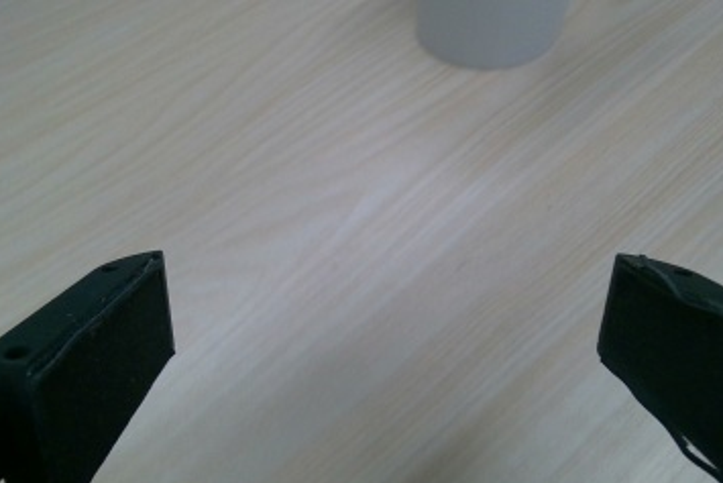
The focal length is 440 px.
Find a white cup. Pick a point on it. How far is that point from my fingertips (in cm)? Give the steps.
Where the fingertips would meet: at (382, 274), depth ≈ 11.4 cm
White cup: at (485, 35), depth ≈ 23.0 cm
Ahead = object depth - fingertip depth = 23.0 - 11.4 = 11.6 cm
Right of the fingertips ≈ 6.4 cm
Down from the fingertips ≈ -11.7 cm
Total distance = √(ahead² + right² + down²) = √(11.6² + 6.4² + (-11.7)²) = 17.7 cm
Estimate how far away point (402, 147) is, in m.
0.222
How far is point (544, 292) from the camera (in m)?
0.175
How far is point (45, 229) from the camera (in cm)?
22.4
